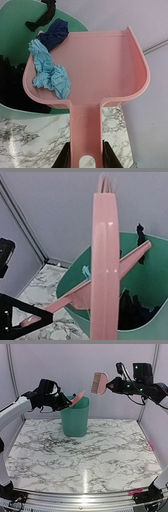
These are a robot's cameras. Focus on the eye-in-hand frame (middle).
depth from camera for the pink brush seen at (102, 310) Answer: 3.1 inches.
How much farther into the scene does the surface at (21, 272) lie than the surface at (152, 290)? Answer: 15.1 inches.
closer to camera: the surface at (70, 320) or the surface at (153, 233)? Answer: The surface at (153, 233).
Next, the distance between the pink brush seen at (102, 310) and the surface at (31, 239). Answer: 35.0 inches.
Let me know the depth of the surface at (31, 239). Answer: 36.9 inches.
